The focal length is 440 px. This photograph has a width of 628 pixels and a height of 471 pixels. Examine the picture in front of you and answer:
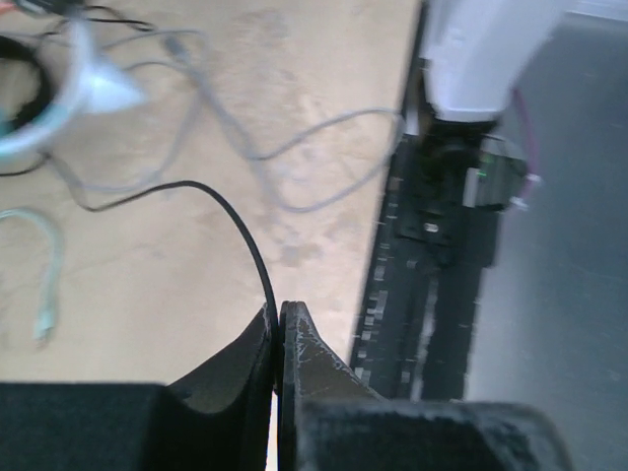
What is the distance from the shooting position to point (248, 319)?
0.475m

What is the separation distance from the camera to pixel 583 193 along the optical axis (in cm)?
50.2

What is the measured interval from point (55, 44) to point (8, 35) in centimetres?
6.9

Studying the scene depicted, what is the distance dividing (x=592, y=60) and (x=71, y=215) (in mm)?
674

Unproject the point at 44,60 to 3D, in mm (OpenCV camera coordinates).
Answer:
(-357, -231, 569)

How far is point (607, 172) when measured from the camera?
509 millimetres

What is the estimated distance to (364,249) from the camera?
0.496 m

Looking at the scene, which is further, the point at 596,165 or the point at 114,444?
the point at 596,165

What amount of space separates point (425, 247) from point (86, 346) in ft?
1.271

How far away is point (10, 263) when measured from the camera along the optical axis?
49.5 centimetres

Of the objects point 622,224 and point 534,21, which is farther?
point 622,224

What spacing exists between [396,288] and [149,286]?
274 millimetres

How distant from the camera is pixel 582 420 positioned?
43.5 centimetres

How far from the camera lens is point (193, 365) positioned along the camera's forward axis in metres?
0.462

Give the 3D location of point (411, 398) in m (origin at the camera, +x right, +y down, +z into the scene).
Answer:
(0.099, 0.166, 0.444)

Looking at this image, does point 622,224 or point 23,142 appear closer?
point 23,142

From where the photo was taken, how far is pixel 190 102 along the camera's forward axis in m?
0.552
